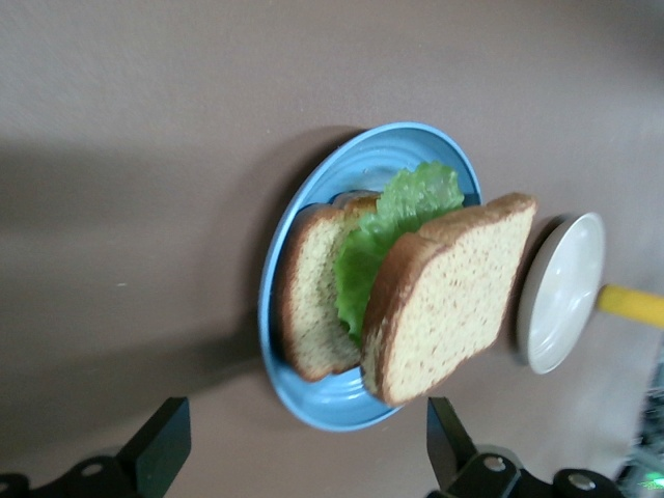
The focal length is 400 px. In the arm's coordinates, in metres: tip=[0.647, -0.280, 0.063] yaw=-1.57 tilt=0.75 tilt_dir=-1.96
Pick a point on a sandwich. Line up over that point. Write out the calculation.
Sandwich: pixel (415, 296)
Where the gripper would land: (225, 333)
Error right in the picture ≈ 0.066 m
Error up in the picture ≈ 0.027 m
Picture right, in the arm's axes = (cos(yaw), sin(yaw)) = (cos(-1.57), sin(-1.57)) = (0.001, -1.000)
Picture up, in the arm's axes = (-sin(yaw), cos(yaw)) = (1.000, 0.001)
Move = error right × picture right + error up × picture up = 0.066 × (0.001, -1.000) + 0.027 × (1.000, 0.001) = (0.027, -0.066) m
Goal = tip + move = (0.647, -0.280) + (0.027, -0.066) = (0.674, -0.346) m
Distance to move = √(0.027² + (-0.066)²) = 0.071 m
Already lined up (within 0.02 m)? 0.071 ≥ 0.02, so no
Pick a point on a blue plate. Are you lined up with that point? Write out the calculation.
Blue plate: pixel (332, 400)
Where the gripper would land: (225, 333)
Error right in the picture ≈ 0.059 m
Error up in the picture ≈ -0.068 m
Picture right, in the arm's axes = (cos(yaw), sin(yaw)) = (cos(-1.57), sin(-1.57)) = (0.001, -1.000)
Picture up, in the arm's axes = (-sin(yaw), cos(yaw)) = (1.000, 0.001)
Move = error right × picture right + error up × picture up = 0.059 × (0.001, -1.000) + (-0.068) × (1.000, 0.001) = (-0.068, -0.059) m
Goal = tip + move = (0.647, -0.280) + (-0.068, -0.059) = (0.579, -0.339) m
Distance to move = √((-0.068)² + (-0.059)²) = 0.090 m
Lined up (within 0.02 m)? 0.090 ≥ 0.02, so no
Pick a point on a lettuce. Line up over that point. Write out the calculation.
Lettuce: pixel (399, 223)
Where the gripper would land: (225, 333)
Error right in the picture ≈ 0.090 m
Error up in the picture ≈ 0.053 m
Picture right, in the arm's axes = (cos(yaw), sin(yaw)) = (cos(-1.57), sin(-1.57)) = (0.001, -1.000)
Picture up, in the arm's axes = (-sin(yaw), cos(yaw)) = (1.000, 0.001)
Move = error right × picture right + error up × picture up = 0.090 × (0.001, -1.000) + 0.053 × (1.000, 0.001) = (0.053, -0.090) m
Goal = tip + move = (0.647, -0.280) + (0.053, -0.090) = (0.700, -0.370) m
Distance to move = √(0.053² + (-0.090)²) = 0.104 m
Already lined up (within 0.02 m)? 0.104 ≥ 0.02, so no
